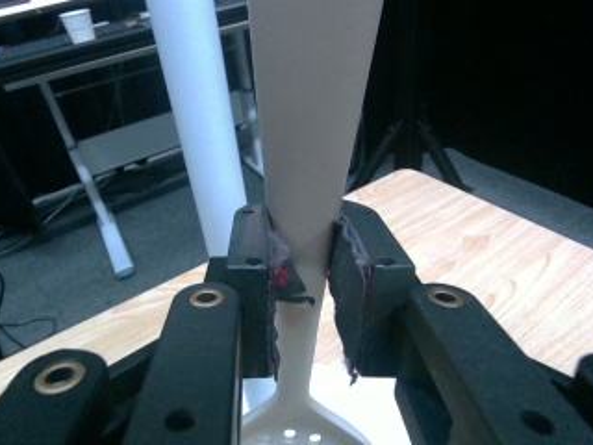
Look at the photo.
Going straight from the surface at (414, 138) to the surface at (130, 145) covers 111.5 centimeters.
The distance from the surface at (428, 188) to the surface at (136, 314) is 43.7 centimeters.
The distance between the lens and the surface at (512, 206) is 157.8 centimeters.
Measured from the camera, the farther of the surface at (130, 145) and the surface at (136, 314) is the surface at (130, 145).
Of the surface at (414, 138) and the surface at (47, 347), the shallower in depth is the surface at (47, 347).
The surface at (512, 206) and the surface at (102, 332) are 154.8 centimeters apart.
